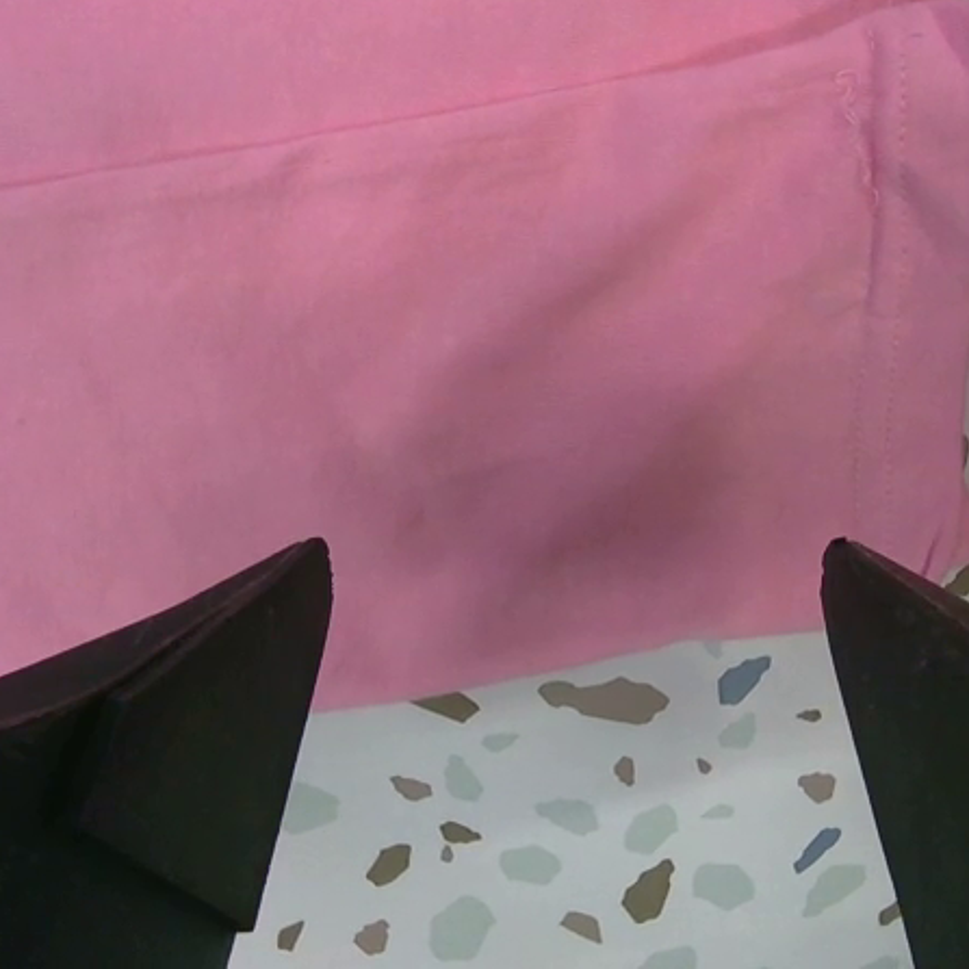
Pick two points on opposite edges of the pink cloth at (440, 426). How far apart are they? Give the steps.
Actual size ≈ 12.3 cm
Edge pixels: (387, 122), (486, 681)
Size in pixels = sqrt((486 - 387)^2 + (681 - 122)^2) = 568 px
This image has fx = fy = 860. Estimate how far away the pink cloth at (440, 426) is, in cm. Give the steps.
Depth = focal length * actual size / size in pixels = 860 * 12.3 / 568 = 18.6 cm
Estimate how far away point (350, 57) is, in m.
0.160
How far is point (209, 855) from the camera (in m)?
0.101
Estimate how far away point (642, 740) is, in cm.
20.9
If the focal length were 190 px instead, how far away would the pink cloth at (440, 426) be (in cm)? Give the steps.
Depth = focal length * actual size / size in pixels = 190 * 12.3 / 568 = 4.1 cm
